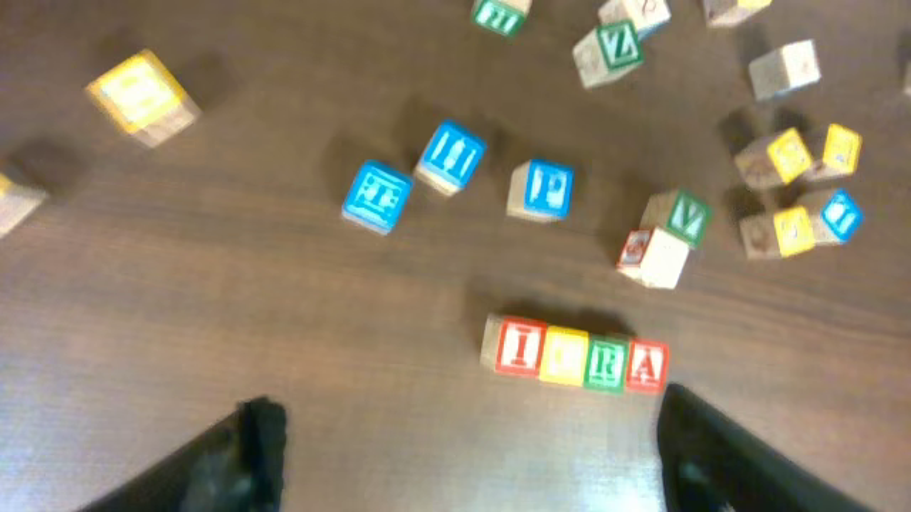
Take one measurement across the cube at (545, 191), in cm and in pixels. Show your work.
Actual size ≈ 4.0 cm
Edges: (510, 186), (572, 195)
Apparent size = sqrt((572 - 510)^2 + (195 - 186)^2) = 63 px
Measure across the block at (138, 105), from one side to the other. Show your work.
Actual size ≈ 3.7 cm
Edges: (117, 123), (173, 77)
Apparent size = sqrt((173 - 117)^2 + (123 - 77)^2) = 72 px
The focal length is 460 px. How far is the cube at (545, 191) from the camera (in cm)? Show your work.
Depth = focal length * actual size / apparent size = 460 * 4.0 / 63 = 29.2 cm
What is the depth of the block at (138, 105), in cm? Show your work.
Depth = focal length * actual size / apparent size = 460 * 3.7 / 72 = 23.6 cm
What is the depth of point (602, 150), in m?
0.335
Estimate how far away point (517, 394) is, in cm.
31.5
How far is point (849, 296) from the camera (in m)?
0.389
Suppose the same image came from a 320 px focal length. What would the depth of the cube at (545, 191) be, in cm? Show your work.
Depth = focal length * actual size / apparent size = 320 * 4.0 / 63 = 20.3 cm
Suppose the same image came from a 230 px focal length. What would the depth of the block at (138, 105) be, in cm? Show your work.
Depth = focal length * actual size / apparent size = 230 * 3.7 / 72 = 11.8 cm
